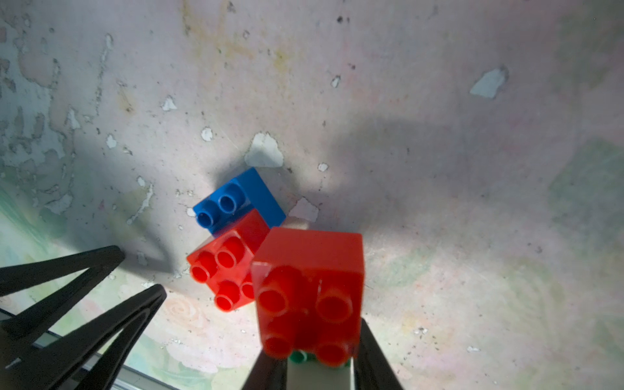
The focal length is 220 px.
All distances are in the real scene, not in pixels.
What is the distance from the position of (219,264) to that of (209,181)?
5.5 cm

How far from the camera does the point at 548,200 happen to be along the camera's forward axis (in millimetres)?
96

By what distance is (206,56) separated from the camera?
0.103 meters

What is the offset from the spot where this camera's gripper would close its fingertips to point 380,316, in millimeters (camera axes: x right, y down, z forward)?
(41, 17, 41)

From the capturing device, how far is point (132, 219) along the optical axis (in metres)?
0.150

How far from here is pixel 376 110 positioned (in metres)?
0.097

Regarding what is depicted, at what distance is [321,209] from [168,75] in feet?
0.330

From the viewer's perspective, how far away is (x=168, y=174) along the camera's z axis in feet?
0.429

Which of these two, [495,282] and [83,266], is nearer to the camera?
[495,282]

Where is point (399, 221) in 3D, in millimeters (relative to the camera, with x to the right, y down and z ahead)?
(44, 11, 112)

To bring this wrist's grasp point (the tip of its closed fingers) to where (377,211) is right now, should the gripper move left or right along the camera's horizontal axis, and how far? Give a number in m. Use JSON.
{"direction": "right", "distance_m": 0.032}

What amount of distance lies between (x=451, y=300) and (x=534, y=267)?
0.135 ft

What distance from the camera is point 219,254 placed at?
9.0 cm

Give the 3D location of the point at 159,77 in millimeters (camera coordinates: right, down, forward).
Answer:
(-79, -58, 112)

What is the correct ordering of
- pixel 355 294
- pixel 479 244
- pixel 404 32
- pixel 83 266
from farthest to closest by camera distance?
pixel 83 266 → pixel 479 244 → pixel 404 32 → pixel 355 294

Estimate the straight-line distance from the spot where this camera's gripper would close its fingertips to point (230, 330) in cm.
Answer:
10.8

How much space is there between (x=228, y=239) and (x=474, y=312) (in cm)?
13.6

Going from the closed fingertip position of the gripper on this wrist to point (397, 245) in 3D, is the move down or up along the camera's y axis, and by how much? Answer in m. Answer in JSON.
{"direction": "up", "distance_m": 0.028}

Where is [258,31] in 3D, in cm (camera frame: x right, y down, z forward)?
(-2.4, -6.8, 9.5)

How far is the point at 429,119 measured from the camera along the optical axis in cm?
9.4

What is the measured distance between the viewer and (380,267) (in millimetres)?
124

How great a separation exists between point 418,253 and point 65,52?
0.214m

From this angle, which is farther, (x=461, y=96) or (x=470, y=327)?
(x=470, y=327)

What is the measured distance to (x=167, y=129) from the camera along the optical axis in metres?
0.121

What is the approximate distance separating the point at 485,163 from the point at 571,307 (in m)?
0.087

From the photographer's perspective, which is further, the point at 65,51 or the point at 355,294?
the point at 65,51

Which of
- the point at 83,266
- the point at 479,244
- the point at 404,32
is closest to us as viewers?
the point at 404,32
